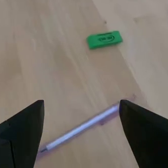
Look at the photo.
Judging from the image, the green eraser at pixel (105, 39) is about 5.0 cm long.
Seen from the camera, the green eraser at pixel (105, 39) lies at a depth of 23.5 cm.
